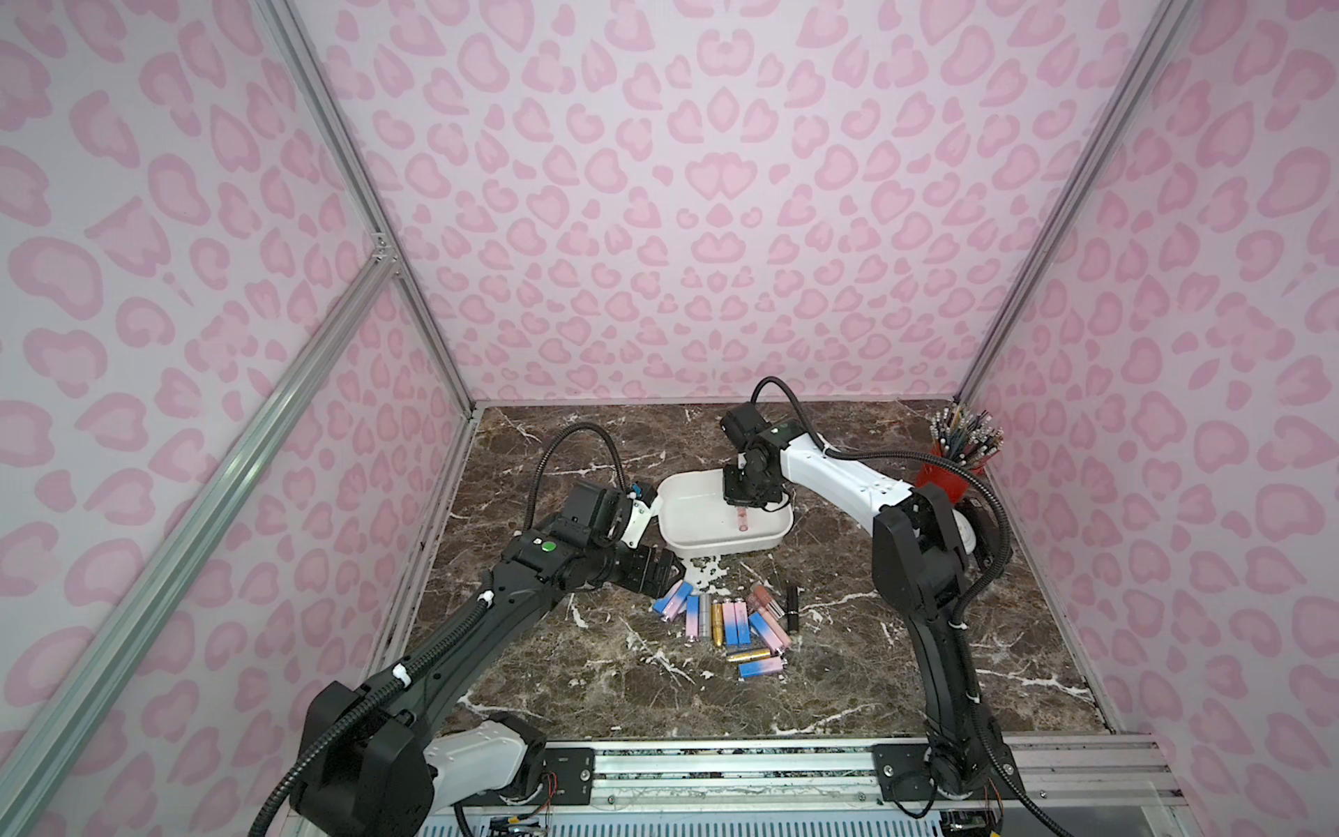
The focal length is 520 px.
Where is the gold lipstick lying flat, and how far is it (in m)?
(755, 653), 0.853 m
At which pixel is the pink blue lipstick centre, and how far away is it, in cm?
(736, 630), 87.6 cm
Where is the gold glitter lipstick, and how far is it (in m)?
(717, 605), 0.909 m
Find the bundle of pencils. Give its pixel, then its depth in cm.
(969, 440), 92.3 cm
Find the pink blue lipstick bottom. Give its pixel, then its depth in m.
(771, 665), 0.840 m
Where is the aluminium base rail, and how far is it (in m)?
(810, 782), 0.749 m
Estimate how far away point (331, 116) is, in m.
0.783
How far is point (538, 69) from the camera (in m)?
0.775
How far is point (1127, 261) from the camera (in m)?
0.822
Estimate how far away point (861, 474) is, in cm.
63.8
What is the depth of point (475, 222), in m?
0.945
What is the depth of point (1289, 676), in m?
0.610
